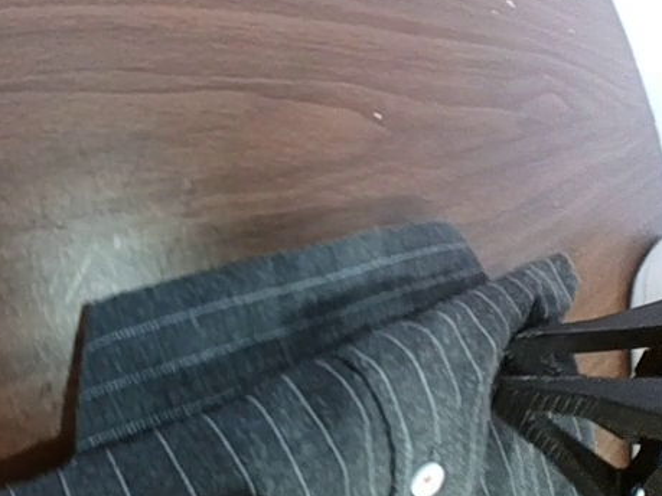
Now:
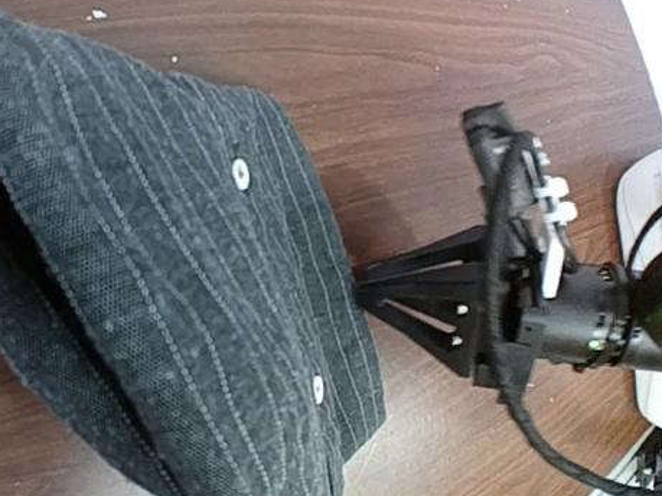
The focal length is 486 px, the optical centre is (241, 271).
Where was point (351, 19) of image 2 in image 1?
[191, 14]
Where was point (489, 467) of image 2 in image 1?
out of view
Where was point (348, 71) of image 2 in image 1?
[165, 131]
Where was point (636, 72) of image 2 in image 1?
[643, 118]
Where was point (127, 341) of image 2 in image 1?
moved
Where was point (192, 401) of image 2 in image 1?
moved
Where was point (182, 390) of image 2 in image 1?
moved
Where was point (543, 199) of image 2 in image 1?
moved
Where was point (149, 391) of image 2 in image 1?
moved
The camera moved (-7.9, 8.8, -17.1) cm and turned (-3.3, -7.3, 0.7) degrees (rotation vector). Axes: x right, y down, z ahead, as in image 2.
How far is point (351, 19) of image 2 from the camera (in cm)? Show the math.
In image 1: (191, 14)
Lens distortion: too large to triangulate
Depth ~ 31.4 cm
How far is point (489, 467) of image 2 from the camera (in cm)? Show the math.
In image 1: out of view, so can't triangulate
Depth ~ 34.6 cm
